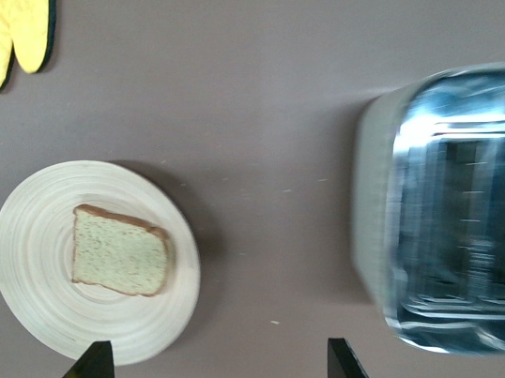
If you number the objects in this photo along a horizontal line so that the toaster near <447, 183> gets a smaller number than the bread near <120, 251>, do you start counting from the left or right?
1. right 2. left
1
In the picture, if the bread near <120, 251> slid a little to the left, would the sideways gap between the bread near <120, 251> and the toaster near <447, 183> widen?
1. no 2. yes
2
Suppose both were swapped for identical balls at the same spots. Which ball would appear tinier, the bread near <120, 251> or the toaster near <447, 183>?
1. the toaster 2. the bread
2
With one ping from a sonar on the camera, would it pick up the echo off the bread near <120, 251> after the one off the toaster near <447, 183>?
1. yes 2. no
1
